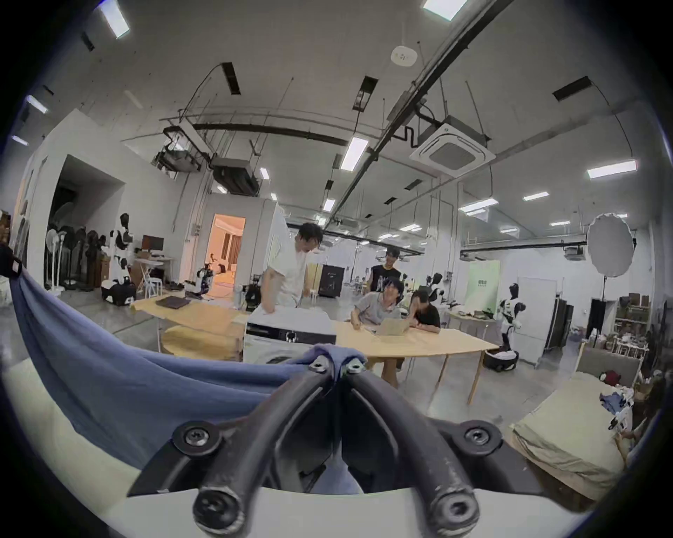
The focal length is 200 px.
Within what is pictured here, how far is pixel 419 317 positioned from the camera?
2176 millimetres

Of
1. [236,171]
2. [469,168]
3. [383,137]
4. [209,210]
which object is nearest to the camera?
[469,168]

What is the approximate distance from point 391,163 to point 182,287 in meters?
6.84

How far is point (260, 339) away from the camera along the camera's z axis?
3.669 feet

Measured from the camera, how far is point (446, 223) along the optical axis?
6.04m

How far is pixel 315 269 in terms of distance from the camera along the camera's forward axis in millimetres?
7813

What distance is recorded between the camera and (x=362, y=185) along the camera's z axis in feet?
26.78

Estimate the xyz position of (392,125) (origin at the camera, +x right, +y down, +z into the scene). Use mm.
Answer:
(886, -2266, 2531)

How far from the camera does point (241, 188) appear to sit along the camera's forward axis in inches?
201.98

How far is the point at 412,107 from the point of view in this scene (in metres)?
2.01

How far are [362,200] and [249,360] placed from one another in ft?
30.31

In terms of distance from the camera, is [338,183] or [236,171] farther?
[338,183]

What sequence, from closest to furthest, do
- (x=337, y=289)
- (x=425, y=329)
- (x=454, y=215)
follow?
(x=425, y=329) → (x=454, y=215) → (x=337, y=289)

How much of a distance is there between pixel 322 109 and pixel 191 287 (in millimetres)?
4932

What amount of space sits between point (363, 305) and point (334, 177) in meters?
7.24

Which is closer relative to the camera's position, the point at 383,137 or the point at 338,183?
the point at 383,137

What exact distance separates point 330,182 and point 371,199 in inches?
88.86

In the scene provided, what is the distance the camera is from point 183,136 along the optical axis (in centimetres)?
339.5

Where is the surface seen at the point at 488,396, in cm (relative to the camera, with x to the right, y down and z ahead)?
(194.9, 163.5, 170.9)

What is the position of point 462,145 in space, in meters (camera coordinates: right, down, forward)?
(1.769, -1.735, 2.069)

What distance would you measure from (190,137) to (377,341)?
473.9cm

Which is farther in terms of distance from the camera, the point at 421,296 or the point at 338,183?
the point at 338,183

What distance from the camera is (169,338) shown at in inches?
48.48
